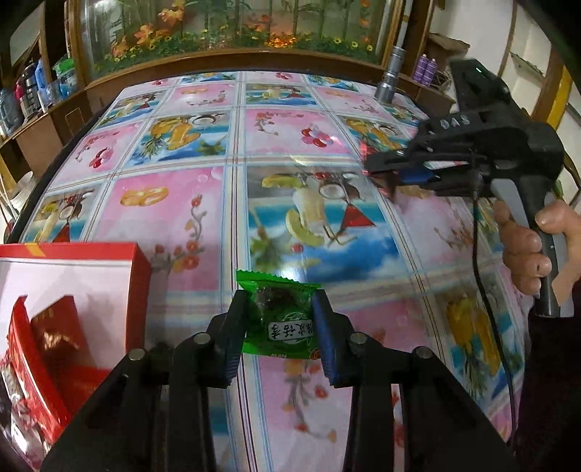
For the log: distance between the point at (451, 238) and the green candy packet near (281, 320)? Approximately 20.8 centimeters.
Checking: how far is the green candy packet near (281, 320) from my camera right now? About 10.8 centimeters.
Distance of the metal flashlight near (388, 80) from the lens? Maybe 37.8 centimeters.
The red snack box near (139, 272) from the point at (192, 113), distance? About 27.1 centimeters.
